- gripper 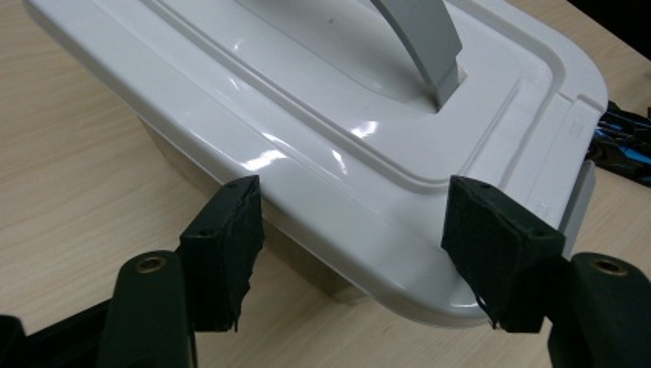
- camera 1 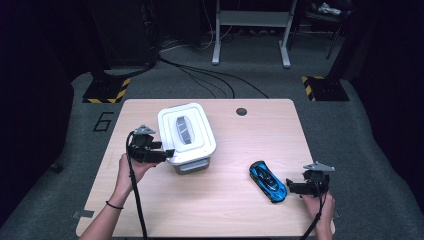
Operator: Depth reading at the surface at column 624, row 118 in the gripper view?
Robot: around 310 mm
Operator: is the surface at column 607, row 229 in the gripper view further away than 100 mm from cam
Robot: yes
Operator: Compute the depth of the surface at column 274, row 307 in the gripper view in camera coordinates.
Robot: around 211 mm
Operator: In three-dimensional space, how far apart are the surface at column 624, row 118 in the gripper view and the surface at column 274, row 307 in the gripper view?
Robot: around 356 mm
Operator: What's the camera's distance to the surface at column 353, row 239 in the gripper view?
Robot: around 99 mm
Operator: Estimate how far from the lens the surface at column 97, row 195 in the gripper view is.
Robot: around 226 mm
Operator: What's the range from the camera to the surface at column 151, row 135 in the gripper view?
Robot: around 252 mm
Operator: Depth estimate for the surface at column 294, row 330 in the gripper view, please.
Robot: around 207 mm
